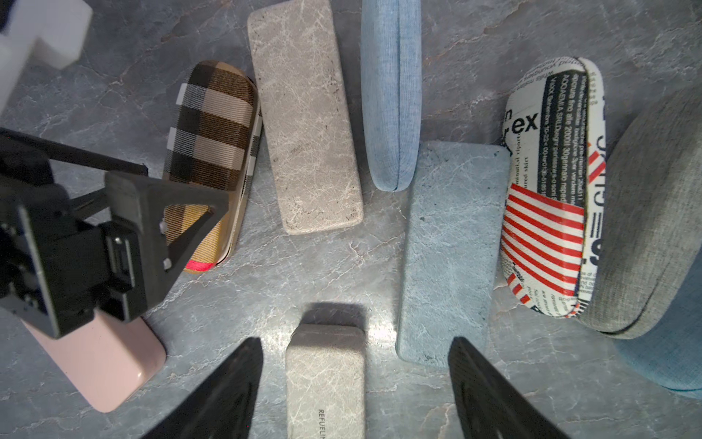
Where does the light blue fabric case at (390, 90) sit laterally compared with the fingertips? right by 0.9 in
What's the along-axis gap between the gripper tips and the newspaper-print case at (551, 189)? 3.4 in
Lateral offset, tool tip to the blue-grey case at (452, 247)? right by 2.9 in
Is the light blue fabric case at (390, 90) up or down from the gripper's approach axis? up
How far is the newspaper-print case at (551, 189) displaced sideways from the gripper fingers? right by 5.0 in
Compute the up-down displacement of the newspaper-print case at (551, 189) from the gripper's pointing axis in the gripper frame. up by 1.2 in
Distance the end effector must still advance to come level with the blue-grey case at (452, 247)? 3.6 in
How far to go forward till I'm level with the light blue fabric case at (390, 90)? 4.3 in
